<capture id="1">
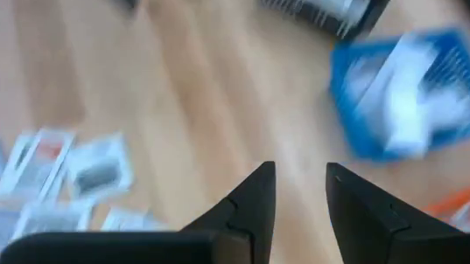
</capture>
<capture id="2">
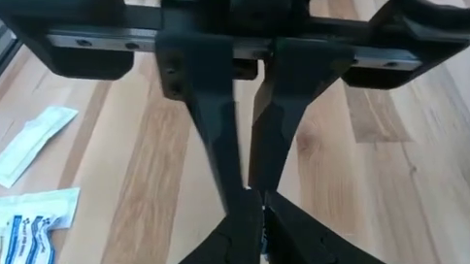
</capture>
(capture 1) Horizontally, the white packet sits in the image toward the left.
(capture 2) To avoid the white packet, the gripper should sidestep right.
